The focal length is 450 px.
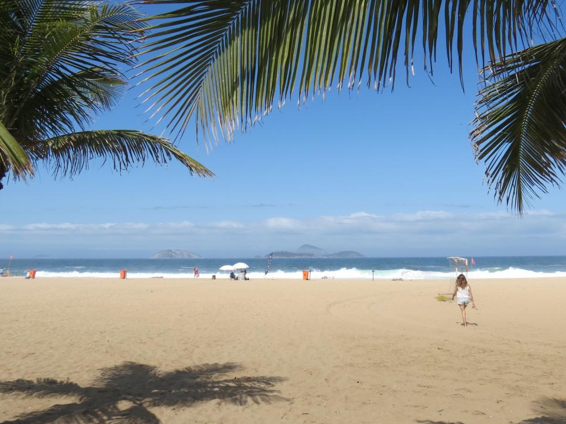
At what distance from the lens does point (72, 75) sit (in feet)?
12.7

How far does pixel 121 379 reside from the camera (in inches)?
246

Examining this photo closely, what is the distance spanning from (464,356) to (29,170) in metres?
7.01

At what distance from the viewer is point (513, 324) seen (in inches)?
413

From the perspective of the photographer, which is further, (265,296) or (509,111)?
(265,296)

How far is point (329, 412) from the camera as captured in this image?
4952 millimetres

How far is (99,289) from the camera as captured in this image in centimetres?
2099

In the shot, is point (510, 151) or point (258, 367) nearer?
point (510, 151)

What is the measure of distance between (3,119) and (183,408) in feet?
11.5

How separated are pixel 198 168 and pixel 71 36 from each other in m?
1.78

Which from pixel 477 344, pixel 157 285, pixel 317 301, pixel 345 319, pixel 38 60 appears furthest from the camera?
pixel 157 285

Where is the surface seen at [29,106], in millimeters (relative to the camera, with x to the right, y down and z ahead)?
(-2224, -928, 3973)

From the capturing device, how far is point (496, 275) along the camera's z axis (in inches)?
1583

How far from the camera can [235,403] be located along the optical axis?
5.27m

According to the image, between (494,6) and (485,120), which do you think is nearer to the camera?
(494,6)

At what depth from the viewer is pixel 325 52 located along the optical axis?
4.41 ft

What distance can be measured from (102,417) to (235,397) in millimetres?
1500

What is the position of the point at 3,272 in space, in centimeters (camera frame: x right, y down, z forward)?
(-2328, 502, 3768)

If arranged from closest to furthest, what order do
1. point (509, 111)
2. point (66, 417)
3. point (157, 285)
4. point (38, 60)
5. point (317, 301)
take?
point (509, 111)
point (38, 60)
point (66, 417)
point (317, 301)
point (157, 285)

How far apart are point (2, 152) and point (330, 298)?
45.7ft

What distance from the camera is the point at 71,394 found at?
18.3 ft

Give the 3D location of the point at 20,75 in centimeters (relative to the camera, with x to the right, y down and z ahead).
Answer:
(-221, -115, 381)

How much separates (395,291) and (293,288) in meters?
4.85
